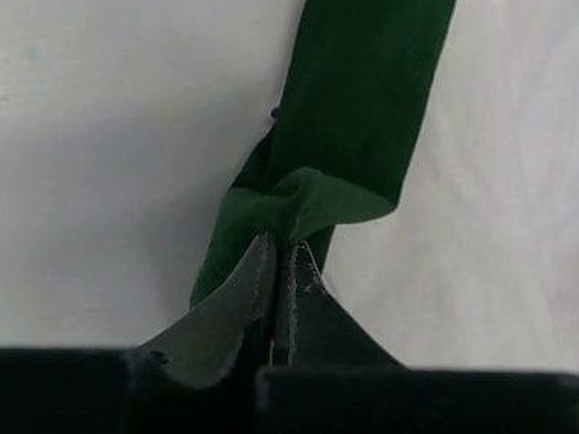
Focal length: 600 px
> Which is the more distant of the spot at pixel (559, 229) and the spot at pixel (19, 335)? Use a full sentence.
Between the spot at pixel (559, 229) and the spot at pixel (19, 335), the object deeper in the scene is the spot at pixel (559, 229).
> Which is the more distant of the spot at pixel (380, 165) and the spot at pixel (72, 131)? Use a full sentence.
Between the spot at pixel (380, 165) and the spot at pixel (72, 131), the object deeper in the scene is the spot at pixel (380, 165).
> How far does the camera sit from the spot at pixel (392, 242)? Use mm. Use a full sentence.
The camera's distance to the spot at pixel (392, 242) comes out to 340 millimetres.
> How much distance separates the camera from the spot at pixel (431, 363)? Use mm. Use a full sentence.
From the look of it, the spot at pixel (431, 363) is 362 millimetres from the camera.
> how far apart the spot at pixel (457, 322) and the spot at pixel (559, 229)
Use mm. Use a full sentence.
Between the spot at pixel (457, 322) and the spot at pixel (559, 229), the distance is 101 millimetres.
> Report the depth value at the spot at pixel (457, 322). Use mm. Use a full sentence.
From the look of it, the spot at pixel (457, 322) is 368 millimetres from the camera.
